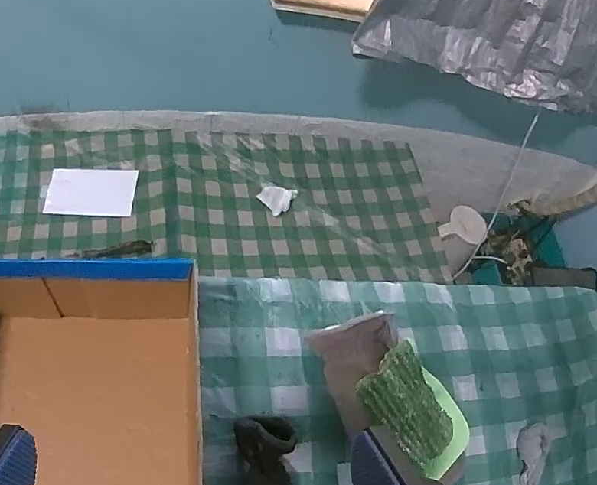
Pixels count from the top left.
[request] Which is at less depth: the cardboard box at pixel (57, 398) or the bench at pixel (537, 338)?
[reply] cardboard box
[request] Estimate how far the bench at pixel (537, 338) lies from the small white rag at pixel (533, 452) in the physical scene. Give it in meters. No need to be exact. Digits only.
[reply] 0.16
[request] What's the extra depth of the small white rag at pixel (533, 452) beyond the black sock at pixel (265, 467), in meters? No need to be exact. Digits only.
[reply] 0.07
[request] Relative to the camera, is the spot at pixel (497, 115) nearer than the grey cloth at pixel (350, 349)? (yes/no)
[reply] no
[request] I'd like the distance from the camera to the spot at pixel (492, 195). Give it in meters. No need to be exact. Digits only.
[reply] 1.37
[request] Tell me how far into the scene the spot at pixel (77, 4) sits, measured from the camera. Give it in meters. No need to be exact. Digits only.
[reply] 0.71
[request] Depth check: is the spot at pixel (79, 86) in front of the spot at pixel (346, 427) from the camera's point of view? (yes/no)
[reply] no
[request] Find the distance between the spot at pixel (314, 397) and the camera. Give it in meters. No need to be exact. Digits only.
[reply] 0.43
